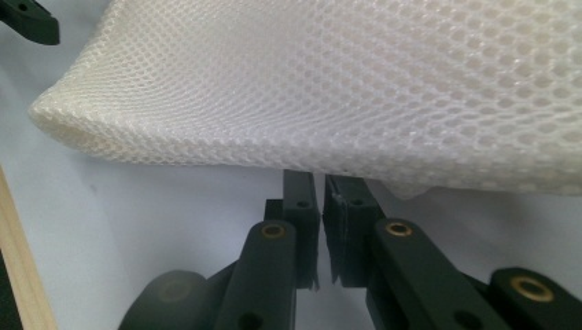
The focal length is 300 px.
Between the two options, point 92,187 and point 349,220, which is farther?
point 92,187

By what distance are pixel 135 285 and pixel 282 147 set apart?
0.10m

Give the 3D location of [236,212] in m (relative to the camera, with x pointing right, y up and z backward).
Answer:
(-0.025, -0.022, -0.139)

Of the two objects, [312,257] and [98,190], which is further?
[98,190]

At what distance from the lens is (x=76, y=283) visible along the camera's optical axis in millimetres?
135

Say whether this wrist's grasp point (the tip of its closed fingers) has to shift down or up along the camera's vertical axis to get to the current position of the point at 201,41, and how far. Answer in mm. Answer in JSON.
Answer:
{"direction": "up", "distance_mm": 73}

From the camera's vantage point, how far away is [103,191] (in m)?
0.15

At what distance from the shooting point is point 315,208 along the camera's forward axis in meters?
0.08

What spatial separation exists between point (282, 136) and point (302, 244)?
0.03 meters

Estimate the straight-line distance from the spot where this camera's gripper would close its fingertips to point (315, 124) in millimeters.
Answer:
26

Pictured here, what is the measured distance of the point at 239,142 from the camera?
0.392 feet

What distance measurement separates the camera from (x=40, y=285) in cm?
13.8

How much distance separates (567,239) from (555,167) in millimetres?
70

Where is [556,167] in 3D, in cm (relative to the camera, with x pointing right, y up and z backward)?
(6.2, -0.1, -6.9)

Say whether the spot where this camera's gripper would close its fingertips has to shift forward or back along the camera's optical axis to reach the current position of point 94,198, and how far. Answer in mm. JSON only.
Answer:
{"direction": "forward", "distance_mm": 42}

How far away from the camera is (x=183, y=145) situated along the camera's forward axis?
129 mm

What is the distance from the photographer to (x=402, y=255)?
61mm

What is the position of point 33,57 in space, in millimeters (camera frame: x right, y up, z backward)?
(-186, 78, -214)

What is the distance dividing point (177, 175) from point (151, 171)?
0.61 inches

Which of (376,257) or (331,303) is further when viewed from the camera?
(331,303)

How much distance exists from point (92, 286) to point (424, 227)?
0.475ft

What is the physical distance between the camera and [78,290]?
0.439 ft

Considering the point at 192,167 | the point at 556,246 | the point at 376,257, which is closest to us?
the point at 376,257

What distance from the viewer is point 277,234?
70 millimetres

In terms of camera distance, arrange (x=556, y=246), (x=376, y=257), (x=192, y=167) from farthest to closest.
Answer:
(x=192, y=167) → (x=556, y=246) → (x=376, y=257)

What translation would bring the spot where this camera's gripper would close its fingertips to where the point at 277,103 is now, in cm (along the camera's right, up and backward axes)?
(-1.4, 3.0, -0.1)

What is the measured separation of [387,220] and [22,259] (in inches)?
6.82
